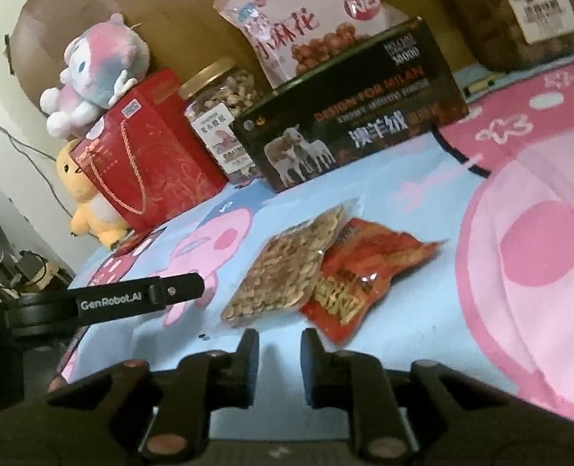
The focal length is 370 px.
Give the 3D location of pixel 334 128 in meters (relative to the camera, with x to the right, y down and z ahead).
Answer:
(0.040, -0.088, 0.301)

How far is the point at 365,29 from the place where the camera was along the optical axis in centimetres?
35.7

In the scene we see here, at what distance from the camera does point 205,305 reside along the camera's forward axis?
0.869 ft

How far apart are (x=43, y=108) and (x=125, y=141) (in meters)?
0.211

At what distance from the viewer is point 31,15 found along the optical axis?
51.2cm

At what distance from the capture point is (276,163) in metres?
0.341

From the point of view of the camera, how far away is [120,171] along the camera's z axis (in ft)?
1.714

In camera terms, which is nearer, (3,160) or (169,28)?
(169,28)

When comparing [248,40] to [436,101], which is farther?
[248,40]

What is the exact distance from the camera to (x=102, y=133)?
48.7 cm

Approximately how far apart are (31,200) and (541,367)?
95.1 cm

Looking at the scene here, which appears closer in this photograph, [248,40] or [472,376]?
[472,376]

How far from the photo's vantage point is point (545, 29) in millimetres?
224

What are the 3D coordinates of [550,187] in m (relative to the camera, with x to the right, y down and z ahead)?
(0.129, -0.024, 0.148)

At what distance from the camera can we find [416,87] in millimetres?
257

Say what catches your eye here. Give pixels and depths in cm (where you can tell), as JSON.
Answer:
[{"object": "clear nut pack", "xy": [287, 268]}, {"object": "red pack", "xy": [367, 278], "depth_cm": 16.8}]

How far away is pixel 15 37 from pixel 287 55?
62.8 cm

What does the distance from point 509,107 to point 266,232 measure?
0.216m
